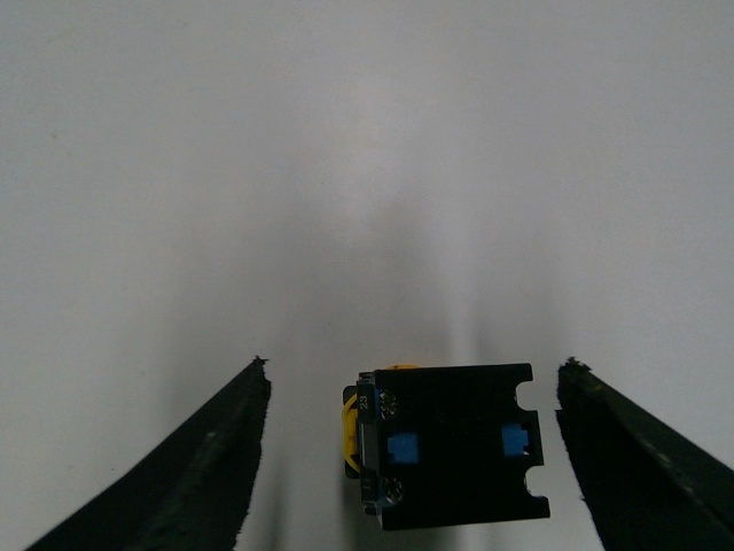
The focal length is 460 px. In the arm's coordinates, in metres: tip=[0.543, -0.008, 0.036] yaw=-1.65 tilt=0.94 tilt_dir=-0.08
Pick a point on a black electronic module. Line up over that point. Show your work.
Black electronic module: pixel (450, 443)
Where the gripper would land: (406, 378)
Gap right in the image: about 0.006 m
Gap up in the image: about -0.015 m
Image right, in the arm's axes = (cos(yaw), sin(yaw)) = (cos(-1.65), sin(-1.65)) = (-0.079, -0.997)
Image up, in the arm's axes = (-sin(yaw), cos(yaw)) = (0.997, -0.079)
Move = gap right * image right + gap up * image up = 0.006 * (-0.079, -0.997) + (-0.015) * (0.997, -0.079) = (-0.015, -0.005) m
New position = tip + move = (0.543, -0.008) + (-0.015, -0.005) = (0.528, -0.013) m
Distance to move = sqrt((-0.015)^2 + (-0.005)^2) = 0.016 m
Lined up before moving (within 0.02 m)? 0.016 < 0.02, so yes
